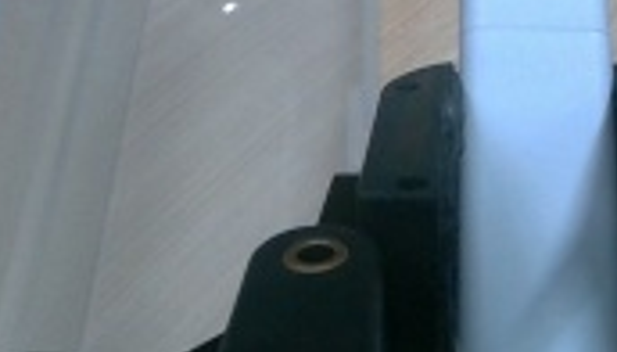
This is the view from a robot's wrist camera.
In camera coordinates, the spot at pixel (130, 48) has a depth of 227mm.
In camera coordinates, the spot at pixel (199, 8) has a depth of 230mm.
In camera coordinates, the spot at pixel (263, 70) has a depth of 215mm.
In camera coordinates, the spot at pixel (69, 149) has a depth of 203mm.
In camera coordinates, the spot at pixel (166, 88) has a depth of 220mm.
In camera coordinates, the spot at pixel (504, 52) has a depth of 85mm.
